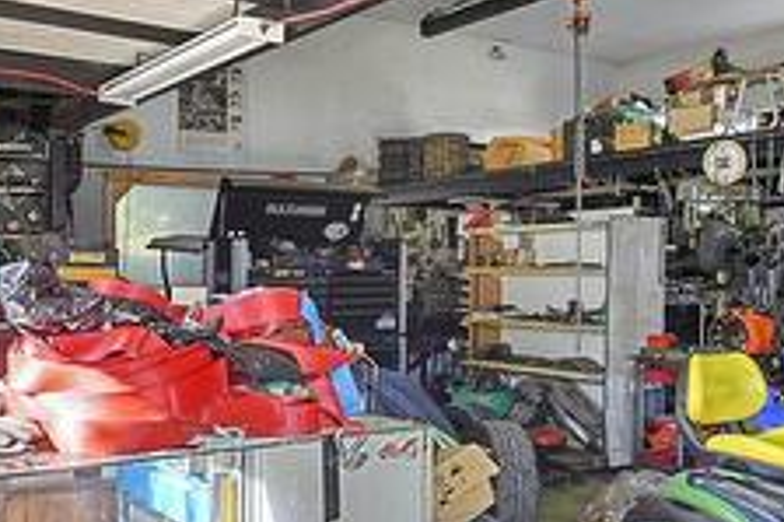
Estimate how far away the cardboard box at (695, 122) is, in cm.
570.3
